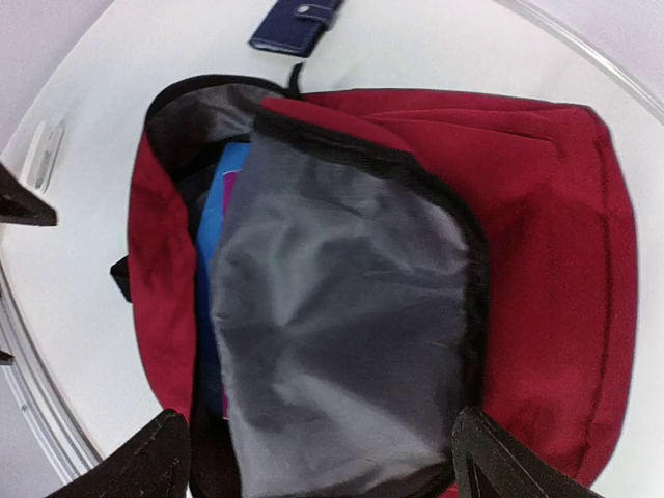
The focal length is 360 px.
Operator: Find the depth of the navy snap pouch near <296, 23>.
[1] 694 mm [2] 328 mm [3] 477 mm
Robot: [2]
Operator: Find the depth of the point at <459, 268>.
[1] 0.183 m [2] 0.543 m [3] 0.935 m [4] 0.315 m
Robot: [1]
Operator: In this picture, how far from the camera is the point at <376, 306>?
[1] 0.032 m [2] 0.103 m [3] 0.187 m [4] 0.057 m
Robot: [3]
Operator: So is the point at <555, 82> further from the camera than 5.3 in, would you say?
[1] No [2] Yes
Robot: [2]
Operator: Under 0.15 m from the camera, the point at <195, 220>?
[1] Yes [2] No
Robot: [2]
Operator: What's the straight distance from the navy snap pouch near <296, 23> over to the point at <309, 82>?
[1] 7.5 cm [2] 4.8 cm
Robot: [1]
